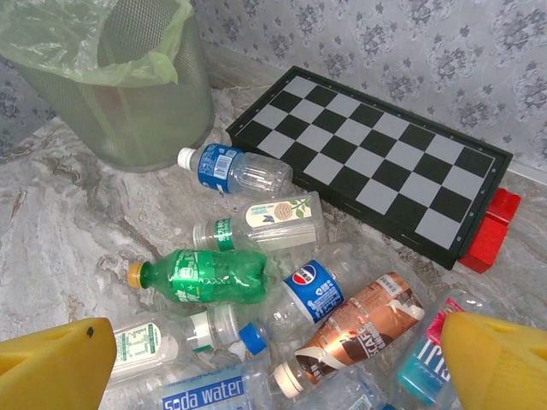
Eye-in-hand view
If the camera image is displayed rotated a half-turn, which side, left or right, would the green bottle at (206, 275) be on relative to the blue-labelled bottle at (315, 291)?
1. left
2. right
2
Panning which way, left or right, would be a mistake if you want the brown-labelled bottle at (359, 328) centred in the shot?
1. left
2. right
1
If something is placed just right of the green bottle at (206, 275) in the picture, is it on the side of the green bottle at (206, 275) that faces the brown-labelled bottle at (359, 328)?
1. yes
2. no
1
